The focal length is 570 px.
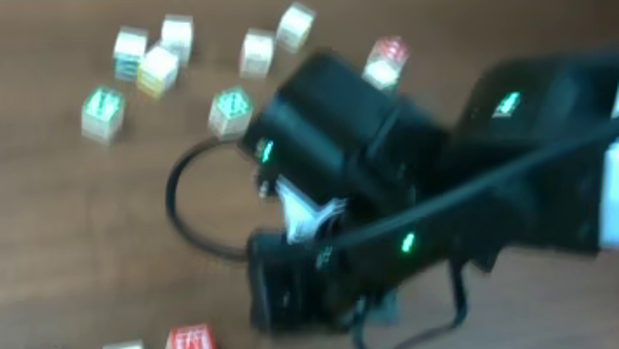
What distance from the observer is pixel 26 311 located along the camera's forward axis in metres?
0.397

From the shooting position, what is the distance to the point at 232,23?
2.232 ft

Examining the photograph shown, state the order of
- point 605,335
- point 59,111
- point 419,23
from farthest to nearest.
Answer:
point 419,23, point 605,335, point 59,111

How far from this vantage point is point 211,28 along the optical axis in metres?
0.665

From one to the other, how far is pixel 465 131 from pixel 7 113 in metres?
0.435

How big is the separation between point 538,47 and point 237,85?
0.450m

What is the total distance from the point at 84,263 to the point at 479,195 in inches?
13.01

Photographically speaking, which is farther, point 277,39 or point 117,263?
point 277,39

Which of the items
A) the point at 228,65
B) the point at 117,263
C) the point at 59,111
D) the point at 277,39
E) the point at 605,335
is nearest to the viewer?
the point at 117,263

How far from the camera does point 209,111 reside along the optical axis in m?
0.583

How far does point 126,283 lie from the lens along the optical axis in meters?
0.438

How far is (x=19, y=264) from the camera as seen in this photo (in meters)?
0.419

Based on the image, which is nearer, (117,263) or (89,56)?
(117,263)

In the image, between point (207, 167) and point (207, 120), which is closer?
point (207, 167)

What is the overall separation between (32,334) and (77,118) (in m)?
0.222

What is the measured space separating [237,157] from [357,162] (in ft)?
0.961

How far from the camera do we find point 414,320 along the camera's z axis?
504mm

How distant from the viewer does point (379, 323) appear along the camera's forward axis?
49.0cm

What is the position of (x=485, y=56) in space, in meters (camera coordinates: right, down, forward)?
(0.223, -0.151, 0.789)

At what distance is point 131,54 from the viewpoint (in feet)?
1.834

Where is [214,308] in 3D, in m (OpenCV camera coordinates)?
(-0.078, 0.110, 0.450)

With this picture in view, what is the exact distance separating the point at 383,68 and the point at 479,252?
1.448 ft

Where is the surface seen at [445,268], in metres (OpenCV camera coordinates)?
(0.126, 0.089, 0.550)
